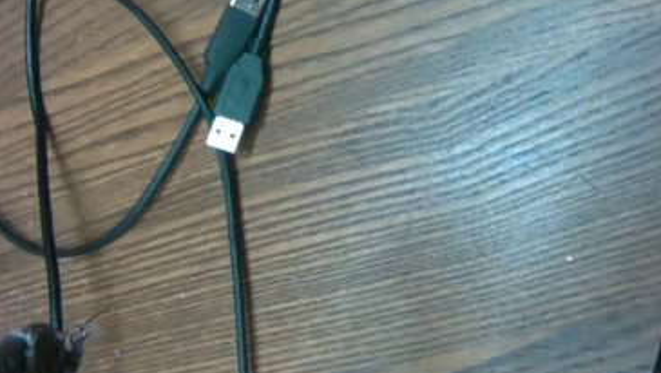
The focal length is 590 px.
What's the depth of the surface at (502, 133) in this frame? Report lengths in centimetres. 21.2
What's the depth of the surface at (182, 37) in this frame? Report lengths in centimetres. 26.5
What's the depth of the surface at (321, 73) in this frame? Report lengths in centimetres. 23.9
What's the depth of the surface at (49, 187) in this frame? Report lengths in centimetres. 29.0
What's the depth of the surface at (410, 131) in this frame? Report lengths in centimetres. 22.5
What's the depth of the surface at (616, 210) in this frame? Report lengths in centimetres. 19.8
